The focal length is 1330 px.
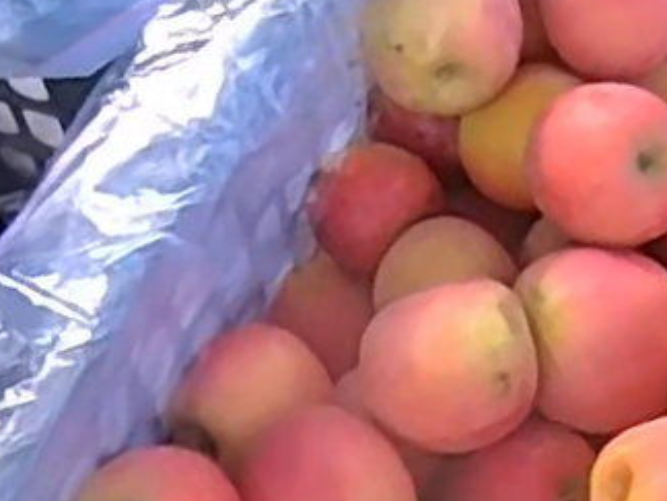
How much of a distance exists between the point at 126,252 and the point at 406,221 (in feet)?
0.542

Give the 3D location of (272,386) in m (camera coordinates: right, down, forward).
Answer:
(-0.023, 0.051, 0.503)

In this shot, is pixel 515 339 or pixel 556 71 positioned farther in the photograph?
pixel 556 71

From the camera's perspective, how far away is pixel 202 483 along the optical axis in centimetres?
45.4

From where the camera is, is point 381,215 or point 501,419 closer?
point 501,419

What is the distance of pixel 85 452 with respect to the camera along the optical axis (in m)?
0.448

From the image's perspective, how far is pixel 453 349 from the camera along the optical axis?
458 millimetres

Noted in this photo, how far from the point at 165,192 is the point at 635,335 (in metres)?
0.176

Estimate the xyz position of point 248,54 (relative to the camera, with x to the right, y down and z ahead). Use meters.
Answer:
(-0.030, -0.068, 0.460)

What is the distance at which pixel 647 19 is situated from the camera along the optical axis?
514mm

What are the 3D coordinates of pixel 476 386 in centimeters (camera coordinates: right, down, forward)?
(4.9, 4.7, 46.0)

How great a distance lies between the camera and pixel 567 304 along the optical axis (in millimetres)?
483

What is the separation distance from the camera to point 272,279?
1.847 feet

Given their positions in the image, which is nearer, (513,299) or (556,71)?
(513,299)

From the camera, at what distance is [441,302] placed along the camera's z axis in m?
0.469

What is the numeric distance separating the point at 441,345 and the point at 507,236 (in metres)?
0.119

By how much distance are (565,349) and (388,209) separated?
4.44 inches

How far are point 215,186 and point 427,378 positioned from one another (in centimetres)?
9.9

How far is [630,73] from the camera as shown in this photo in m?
0.524

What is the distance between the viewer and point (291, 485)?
0.456 meters

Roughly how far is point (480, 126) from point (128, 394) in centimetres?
18.8
